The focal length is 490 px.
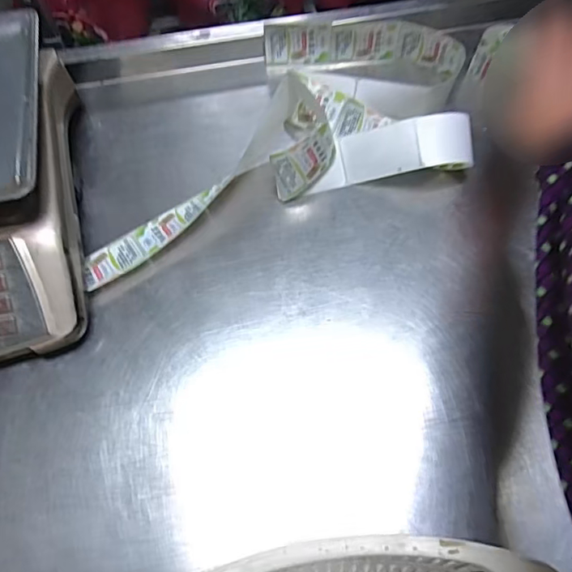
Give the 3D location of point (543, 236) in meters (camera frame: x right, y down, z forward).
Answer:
(0.175, -0.033, 0.336)

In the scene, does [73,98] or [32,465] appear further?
[73,98]

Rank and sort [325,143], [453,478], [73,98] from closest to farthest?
[453,478]
[325,143]
[73,98]

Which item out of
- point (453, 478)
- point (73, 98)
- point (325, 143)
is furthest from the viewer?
point (73, 98)

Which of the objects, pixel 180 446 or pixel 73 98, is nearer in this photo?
pixel 180 446

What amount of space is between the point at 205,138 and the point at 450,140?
0.934 feet

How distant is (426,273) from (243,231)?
0.650 feet

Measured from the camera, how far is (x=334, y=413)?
0.460 m

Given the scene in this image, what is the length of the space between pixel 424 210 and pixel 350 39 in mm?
243

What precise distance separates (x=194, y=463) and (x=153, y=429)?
0.157 feet

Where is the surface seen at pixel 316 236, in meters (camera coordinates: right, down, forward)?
(0.032, -0.052, 0.521)

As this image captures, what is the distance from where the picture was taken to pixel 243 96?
61.8 centimetres

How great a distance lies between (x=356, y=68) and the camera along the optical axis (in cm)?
64.8

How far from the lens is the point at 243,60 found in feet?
2.086

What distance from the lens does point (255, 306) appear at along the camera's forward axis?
1.617 feet

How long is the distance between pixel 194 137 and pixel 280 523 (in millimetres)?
437

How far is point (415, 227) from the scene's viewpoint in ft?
1.725

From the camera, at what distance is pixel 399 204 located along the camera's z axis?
1.771ft

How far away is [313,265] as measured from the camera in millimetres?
506

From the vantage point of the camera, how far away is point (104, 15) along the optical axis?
4.478ft

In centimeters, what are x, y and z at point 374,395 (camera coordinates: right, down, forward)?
(8.3, 10.3, 46.3)

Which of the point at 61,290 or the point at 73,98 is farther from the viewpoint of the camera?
the point at 73,98

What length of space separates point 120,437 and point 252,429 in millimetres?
118
